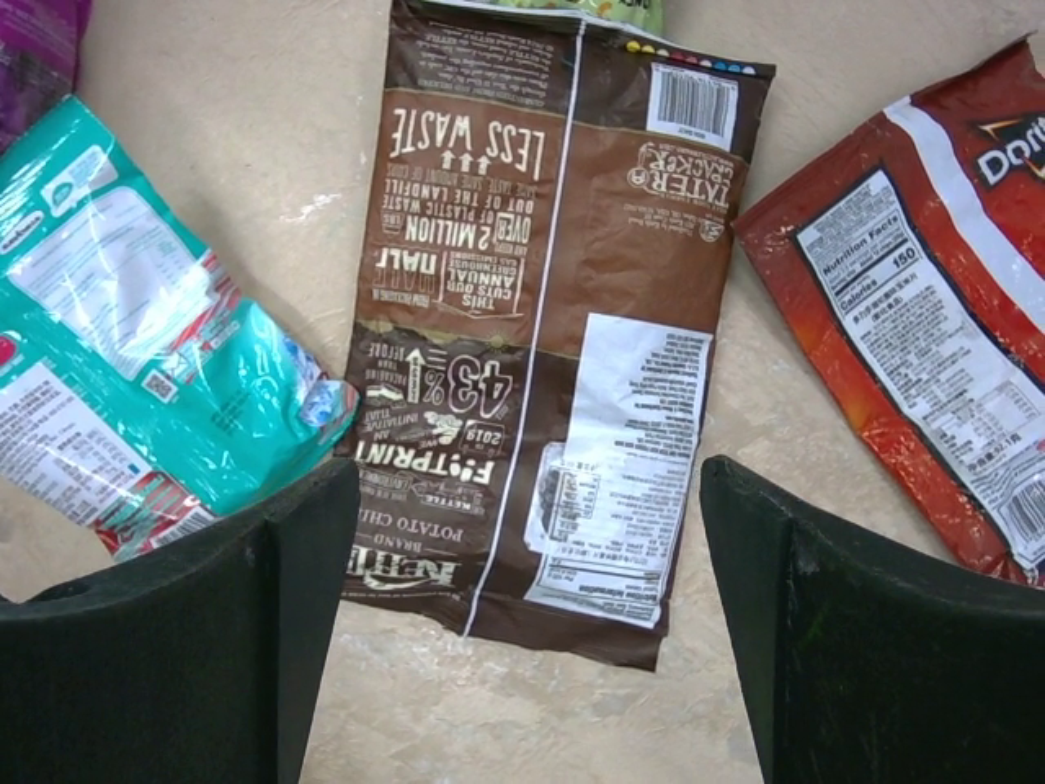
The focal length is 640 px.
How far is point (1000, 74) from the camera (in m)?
0.301
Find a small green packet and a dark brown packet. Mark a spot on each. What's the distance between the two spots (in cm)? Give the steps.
Small green packet: at (160, 407), depth ≈ 26.1 cm
Dark brown packet: at (459, 436), depth ≈ 29.0 cm
Gap across the image ≈ 12.0 cm
Depth gap = 29.0 - 26.1 = 2.9 cm
Total distance = √(gap across the image² + depth gap²) = √(12.0² + 2.9²) = 12.3 cm
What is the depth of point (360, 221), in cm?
29.9
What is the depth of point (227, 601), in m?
0.086
